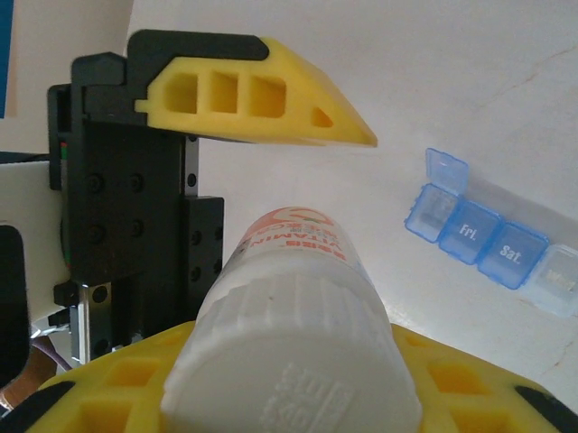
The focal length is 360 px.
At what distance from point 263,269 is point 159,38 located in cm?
6.9

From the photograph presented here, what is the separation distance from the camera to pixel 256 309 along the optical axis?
0.05 meters

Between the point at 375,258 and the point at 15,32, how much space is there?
1.966ft

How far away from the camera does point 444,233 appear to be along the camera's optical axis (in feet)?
0.82

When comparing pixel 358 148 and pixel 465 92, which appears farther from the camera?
pixel 358 148

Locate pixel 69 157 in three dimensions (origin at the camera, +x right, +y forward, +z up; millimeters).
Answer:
(-68, 109, 18)

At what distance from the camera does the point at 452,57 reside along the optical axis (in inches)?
10.28

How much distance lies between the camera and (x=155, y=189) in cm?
12.7

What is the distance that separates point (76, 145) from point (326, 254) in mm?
84

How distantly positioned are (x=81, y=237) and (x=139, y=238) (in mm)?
18

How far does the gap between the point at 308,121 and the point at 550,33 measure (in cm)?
22.7

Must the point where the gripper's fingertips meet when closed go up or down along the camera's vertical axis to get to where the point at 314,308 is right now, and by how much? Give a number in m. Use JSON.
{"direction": "up", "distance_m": 0.020}

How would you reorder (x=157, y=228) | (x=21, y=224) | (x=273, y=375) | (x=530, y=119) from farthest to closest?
(x=530, y=119) > (x=157, y=228) > (x=21, y=224) > (x=273, y=375)

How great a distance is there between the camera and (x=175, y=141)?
132mm

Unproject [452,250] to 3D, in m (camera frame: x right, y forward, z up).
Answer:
(0.115, 0.247, -0.024)

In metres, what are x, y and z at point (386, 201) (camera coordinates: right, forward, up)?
(0.083, 0.299, 0.013)

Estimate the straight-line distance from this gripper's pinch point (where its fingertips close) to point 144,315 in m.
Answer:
0.06

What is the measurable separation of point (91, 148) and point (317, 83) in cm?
7.0

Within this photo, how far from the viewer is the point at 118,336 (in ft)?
0.42

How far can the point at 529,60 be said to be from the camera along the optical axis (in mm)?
232

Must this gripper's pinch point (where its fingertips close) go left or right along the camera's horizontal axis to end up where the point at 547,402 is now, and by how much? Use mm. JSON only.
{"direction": "right", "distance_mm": 41}

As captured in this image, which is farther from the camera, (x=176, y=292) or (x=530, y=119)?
(x=530, y=119)

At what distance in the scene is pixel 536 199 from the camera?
0.764ft

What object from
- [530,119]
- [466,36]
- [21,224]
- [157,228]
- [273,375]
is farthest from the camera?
[466,36]

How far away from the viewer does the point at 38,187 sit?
0.11 metres

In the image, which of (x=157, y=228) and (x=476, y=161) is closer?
(x=157, y=228)

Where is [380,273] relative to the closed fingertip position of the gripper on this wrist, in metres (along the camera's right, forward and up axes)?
(0.079, 0.211, -0.016)
